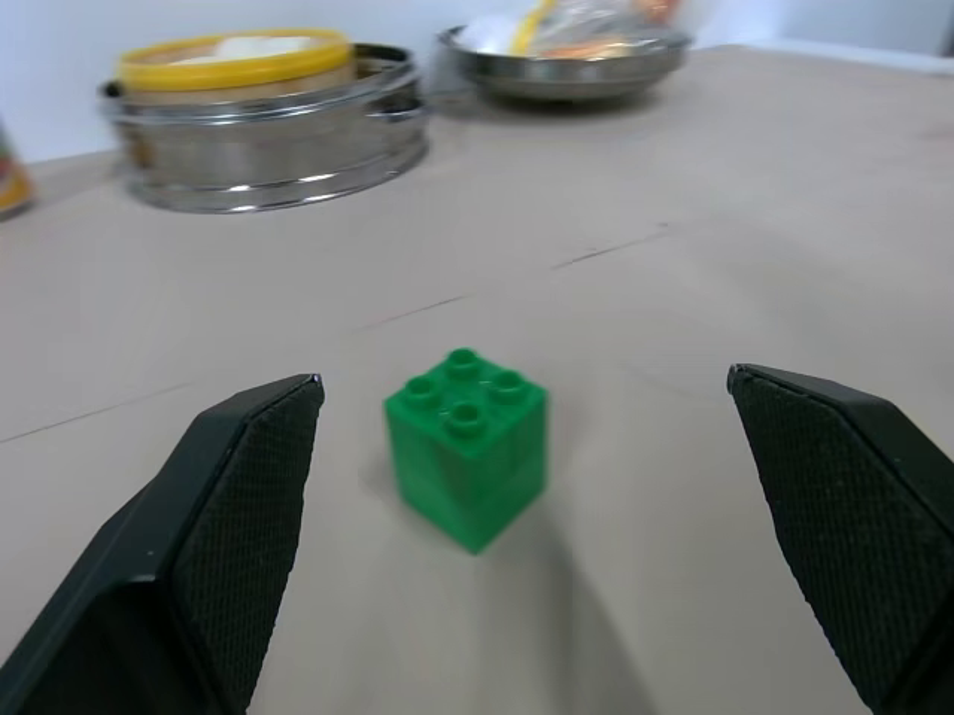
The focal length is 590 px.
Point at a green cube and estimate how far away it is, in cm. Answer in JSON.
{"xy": [465, 420], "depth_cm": 14.2}
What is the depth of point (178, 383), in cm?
20.8
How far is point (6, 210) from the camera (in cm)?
34.8
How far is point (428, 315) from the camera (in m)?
0.242
